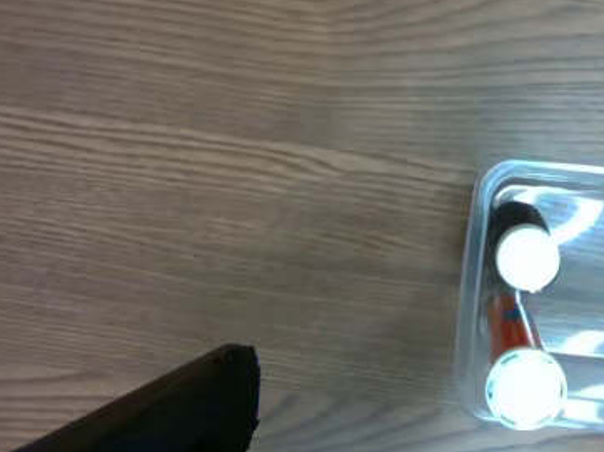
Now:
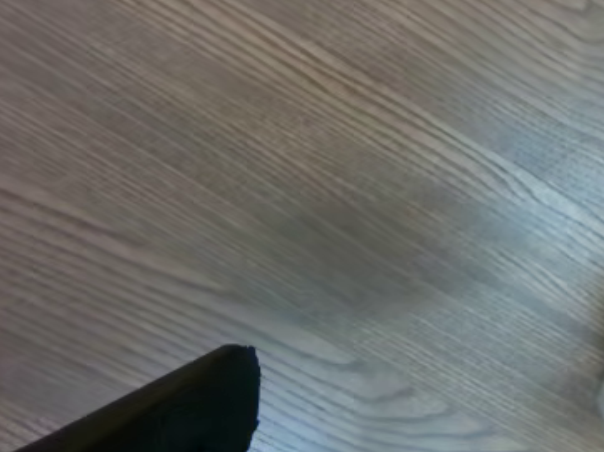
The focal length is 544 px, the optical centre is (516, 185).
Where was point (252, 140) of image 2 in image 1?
[44, 225]
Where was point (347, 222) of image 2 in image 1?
[165, 264]
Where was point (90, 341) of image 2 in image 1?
out of view
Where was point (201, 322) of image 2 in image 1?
[67, 411]
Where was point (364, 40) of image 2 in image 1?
[109, 89]
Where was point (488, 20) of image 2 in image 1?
[218, 21]
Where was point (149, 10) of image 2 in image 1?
out of view
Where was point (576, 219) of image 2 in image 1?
[384, 172]
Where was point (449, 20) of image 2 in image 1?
[181, 37]
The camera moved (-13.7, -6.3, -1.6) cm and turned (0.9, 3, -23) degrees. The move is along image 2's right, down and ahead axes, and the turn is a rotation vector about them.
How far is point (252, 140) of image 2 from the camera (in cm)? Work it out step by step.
In image 1: (44, 225)
Lens distortion: too large to triangulate
Estimated depth ≈ 33.9 cm
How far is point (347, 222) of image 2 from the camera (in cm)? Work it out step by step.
In image 1: (165, 264)
Lens distortion: small
Corrected for the turn = (165, 264) rotated by (-0.9, -3, 23) degrees = (119, 121)
Disparity in x = 119 - 347 = -228 px
Pixels from centre = 119 - 516 = -397 px
Depth = (focal length · move right - pixels from centre · move ahead) / disparity = (544 · (-13.7) - (-397) · (-1.6)) / (-228) = (-7452.8 - 635.2) / (-228) = -8088 / (-228) = 35.5 cm
